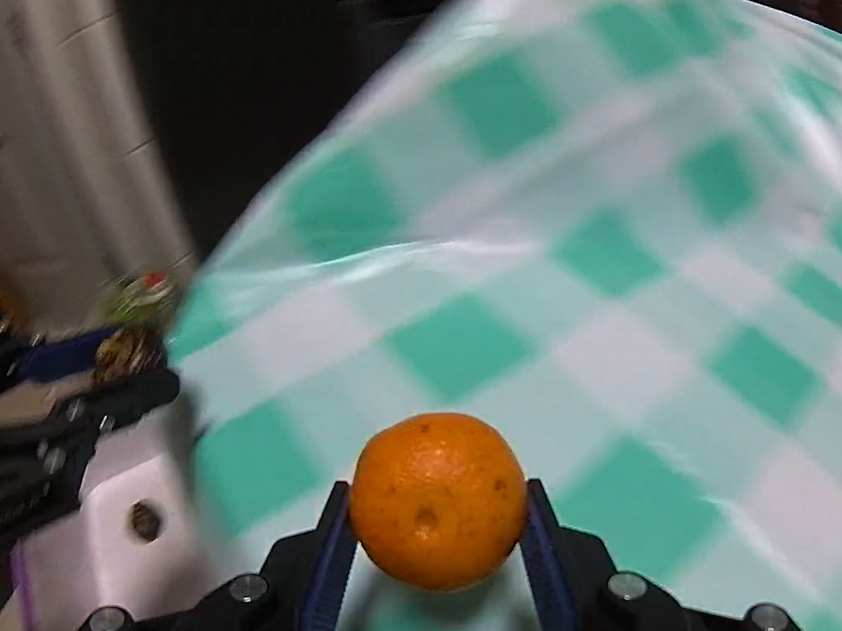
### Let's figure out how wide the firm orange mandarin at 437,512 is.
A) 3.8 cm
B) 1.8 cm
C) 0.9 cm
A

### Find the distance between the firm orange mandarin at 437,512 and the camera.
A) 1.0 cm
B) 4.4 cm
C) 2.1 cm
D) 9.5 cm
D

